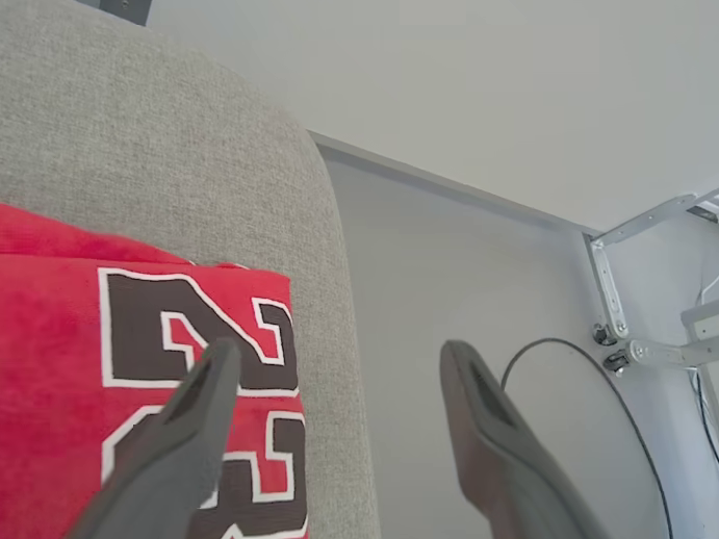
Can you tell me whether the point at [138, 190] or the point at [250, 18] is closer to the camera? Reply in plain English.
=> Between the point at [138, 190] and the point at [250, 18], the one that comes first in depth is the point at [138, 190].
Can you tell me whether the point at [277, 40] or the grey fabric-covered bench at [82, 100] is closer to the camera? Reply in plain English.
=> Between the point at [277, 40] and the grey fabric-covered bench at [82, 100], the one that comes first in depth is the grey fabric-covered bench at [82, 100].
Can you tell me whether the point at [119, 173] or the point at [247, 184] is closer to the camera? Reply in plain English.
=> Between the point at [119, 173] and the point at [247, 184], the one that comes first in depth is the point at [119, 173].
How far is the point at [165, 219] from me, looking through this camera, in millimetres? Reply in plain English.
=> The camera is separated from the point at [165, 219] by 237 mm.
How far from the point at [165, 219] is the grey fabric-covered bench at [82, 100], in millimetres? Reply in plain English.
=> The real-world distance between the grey fabric-covered bench at [82, 100] and the point at [165, 219] is approximately 73 mm.
